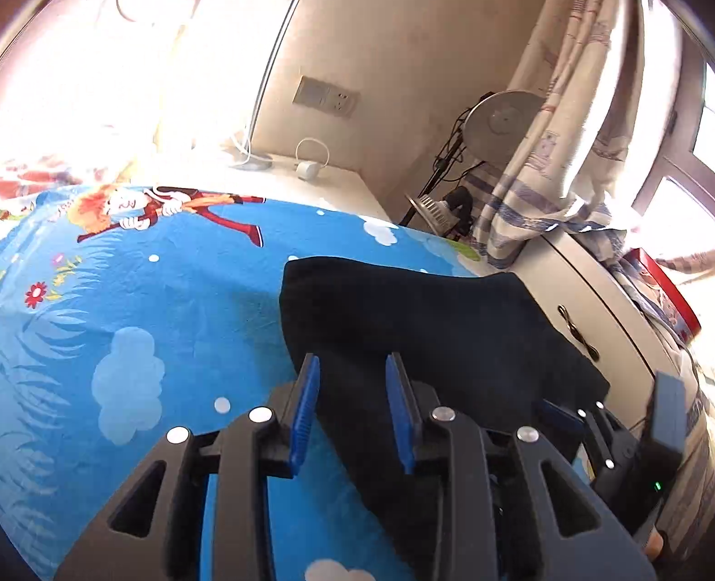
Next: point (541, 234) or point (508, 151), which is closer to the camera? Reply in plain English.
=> Point (541, 234) and point (508, 151) differ in depth, and the closer of them is point (541, 234).
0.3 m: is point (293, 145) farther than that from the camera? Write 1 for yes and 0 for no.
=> 1
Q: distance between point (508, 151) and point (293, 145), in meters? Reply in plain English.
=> The distance from point (508, 151) to point (293, 145) is 0.634 m.
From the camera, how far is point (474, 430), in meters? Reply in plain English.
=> Point (474, 430) appears at a camera distance of 0.067 m.
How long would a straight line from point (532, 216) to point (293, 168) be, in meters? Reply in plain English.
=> The direct distance between point (532, 216) and point (293, 168) works out to 0.578 m.
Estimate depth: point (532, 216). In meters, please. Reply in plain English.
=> From the viewpoint of this photo, point (532, 216) is 0.457 m away.
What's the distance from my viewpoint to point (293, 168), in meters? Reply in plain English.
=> The camera depth at point (293, 168) is 0.673 m.
